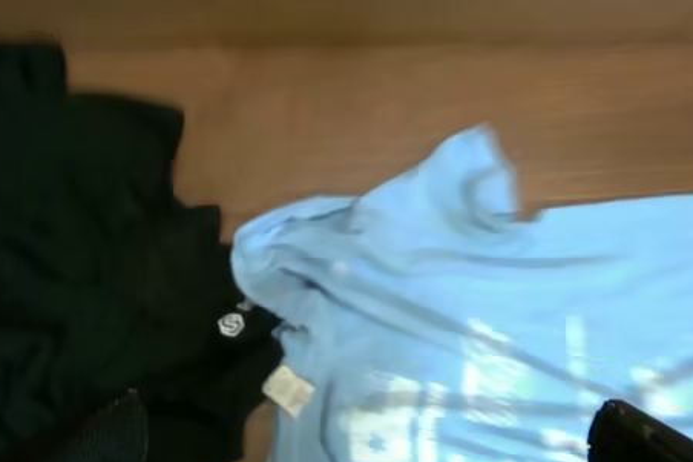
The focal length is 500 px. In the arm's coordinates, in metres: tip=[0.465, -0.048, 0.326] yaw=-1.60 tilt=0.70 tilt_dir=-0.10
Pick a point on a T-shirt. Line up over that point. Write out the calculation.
T-shirt: at (480, 321)
Going straight down, the gripper lands at: (344, 374)
Error right in the picture ≈ 0.115 m
Error up in the picture ≈ 0.044 m
Picture right, in the arm's axes = (cos(yaw), sin(yaw)) = (cos(-1.60), sin(-1.60)) = (-0.029, -1.000)
Picture up, in the arm's axes = (-sin(yaw), cos(yaw)) = (1.000, -0.029)
Move = error right × picture right + error up × picture up = 0.115 × (-0.029, -1.000) + 0.044 × (1.000, -0.029) = (0.041, -0.116) m
Goal = tip + move = (0.465, -0.048) + (0.041, -0.116) = (0.506, -0.164) m
Length of the move = √(0.041² + (-0.116)²) = 0.123 m
Lined up before the move (within 0.02 m)? 0.123 ≥ 0.02, so no
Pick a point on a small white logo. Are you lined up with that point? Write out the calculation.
Small white logo: at (232, 323)
Going straight down, the gripper lands at: (344, 374)
Error right in the picture ≈ -0.086 m
Error up in the picture ≈ 0.038 m
Picture right, in the arm's axes = (cos(yaw), sin(yaw)) = (cos(-1.60), sin(-1.60)) = (-0.029, -1.000)
Picture up, in the arm's axes = (-sin(yaw), cos(yaw)) = (1.000, -0.029)
Move = error right × picture right + error up × picture up = -0.086 × (-0.029, -1.000) + 0.038 × (1.000, -0.029) = (0.040, 0.085) m
Goal = tip + move = (0.465, -0.048) + (0.040, 0.085) = (0.505, 0.037) m
Length of the move = √(0.040² + 0.085²) = 0.094 m
Lined up (within 0.02 m)? 0.094 ≥ 0.02, so no
